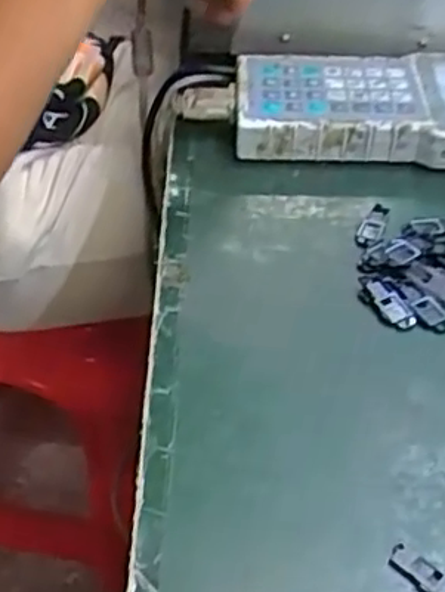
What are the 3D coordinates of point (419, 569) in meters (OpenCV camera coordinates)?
(0.082, 0.114, 0.339)

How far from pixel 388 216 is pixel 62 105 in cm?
37.9

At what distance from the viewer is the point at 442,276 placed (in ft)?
1.52

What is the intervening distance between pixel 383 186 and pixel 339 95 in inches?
2.93

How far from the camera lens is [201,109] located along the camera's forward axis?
56.6 centimetres

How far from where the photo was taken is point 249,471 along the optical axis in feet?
1.23

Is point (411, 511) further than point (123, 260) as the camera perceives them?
No

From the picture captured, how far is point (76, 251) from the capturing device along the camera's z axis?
28.07 inches

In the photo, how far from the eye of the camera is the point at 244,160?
0.55 meters

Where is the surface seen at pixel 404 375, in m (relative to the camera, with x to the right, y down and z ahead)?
(0.092, 0.041, 0.418)

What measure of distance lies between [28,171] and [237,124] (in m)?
0.27

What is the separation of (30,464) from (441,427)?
3.079 ft

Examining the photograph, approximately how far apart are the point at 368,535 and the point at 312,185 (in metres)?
0.26

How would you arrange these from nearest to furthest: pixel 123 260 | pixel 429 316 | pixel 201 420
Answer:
pixel 201 420 < pixel 429 316 < pixel 123 260

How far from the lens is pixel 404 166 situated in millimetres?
550

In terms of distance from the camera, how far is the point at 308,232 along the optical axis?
500mm

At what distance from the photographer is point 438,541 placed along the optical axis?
0.35m

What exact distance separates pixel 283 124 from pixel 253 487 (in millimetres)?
259

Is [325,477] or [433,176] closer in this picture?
[325,477]

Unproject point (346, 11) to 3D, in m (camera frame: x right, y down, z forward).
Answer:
(0.093, -0.213, 0.631)

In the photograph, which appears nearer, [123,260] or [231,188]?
[231,188]

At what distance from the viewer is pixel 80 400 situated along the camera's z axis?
87.3 centimetres

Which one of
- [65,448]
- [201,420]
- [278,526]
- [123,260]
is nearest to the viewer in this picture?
[278,526]
